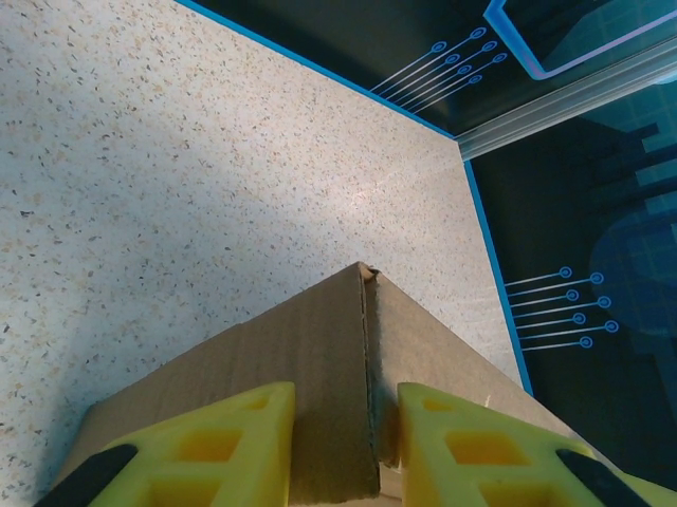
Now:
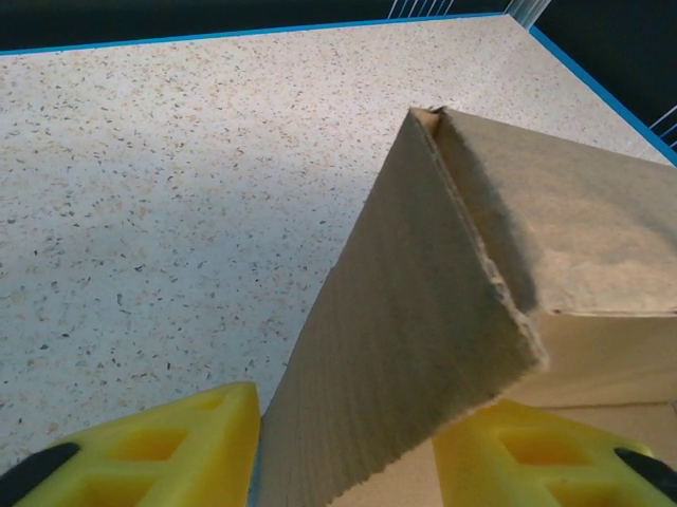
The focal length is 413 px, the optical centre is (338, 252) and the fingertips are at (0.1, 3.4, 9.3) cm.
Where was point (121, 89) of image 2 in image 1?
[100, 18]
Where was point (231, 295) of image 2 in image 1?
[109, 281]
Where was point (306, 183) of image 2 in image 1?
[231, 205]
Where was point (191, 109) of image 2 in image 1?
[161, 79]
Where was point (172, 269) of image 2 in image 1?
[61, 230]
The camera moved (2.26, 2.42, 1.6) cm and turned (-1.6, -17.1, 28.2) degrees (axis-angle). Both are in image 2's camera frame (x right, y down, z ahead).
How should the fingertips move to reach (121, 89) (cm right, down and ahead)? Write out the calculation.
Same point in image 1: (100, 18)
Lens distortion: small
With the camera's turn undone = (100, 18) rotated by (1.6, 17.1, -28.2) degrees = (168, 133)
Disparity in x = 168 − 121 = 47 px
Pixels from centre = 168 − 338 = -170 px
Depth = (focal length × move right − pixels from centre × move ahead) / disparity = (413 × 2.26 − (-170) × 1.6) / 47 = (933.38 − (-272)) / 47 = 1205.38 / 47 = 25.6 cm
Right of the camera ≈ -13.7 cm
Down from the camera ≈ -10.2 cm
From the fingertips = (right, down, depth) − fingertips = (-13.7, -10.2, 25.6) − (0.1, 3.4, 9.3) = (-13.8, -13.6, 16.3) cm
Between the fingers? no
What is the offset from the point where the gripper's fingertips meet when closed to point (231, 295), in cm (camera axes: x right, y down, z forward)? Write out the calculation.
Same point in image 1: (109, 281)
Lens distortion: small
With the camera's turn undone = (109, 281) rotated by (1.6, 17.1, -28.2) degrees = (280, 334)
Disparity in x = 280 − 231 = 49 px
Pixels from centre = 280 − 338 = -58 px
Depth = (focal length × move right − pixels from centre × move ahead) / disparity = (413 × 2.26 − (-58) × 1.6) / 49 = (933.38 − (-92.8)) / 49 = 1026.18 / 49 = 20.9 cm
Right of the camera = (x − centre x) × depth / focal length = (231 − 338) × 20.9 / 413 = -5.4 cm
Down from the camera = (y − centre y) × depth / focal length = (295 − 252) × 20.9 / 413 = 2.2 cm
From the fingertips = (right, down, depth) − fingertips = (-5.4, 2.2, 20.9) − (0.1, 3.4, 9.3) = (-5.5, -1.2, 11.6) cm
Between the fingers? no
